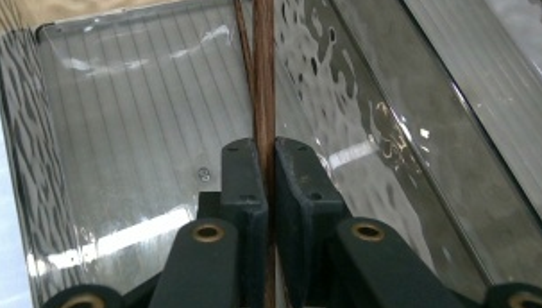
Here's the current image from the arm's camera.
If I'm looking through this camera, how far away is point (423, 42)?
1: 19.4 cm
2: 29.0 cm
1

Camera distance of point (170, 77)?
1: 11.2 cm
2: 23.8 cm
2

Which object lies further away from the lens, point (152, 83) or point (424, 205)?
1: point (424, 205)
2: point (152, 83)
2

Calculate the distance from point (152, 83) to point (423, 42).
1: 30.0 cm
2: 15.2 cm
2

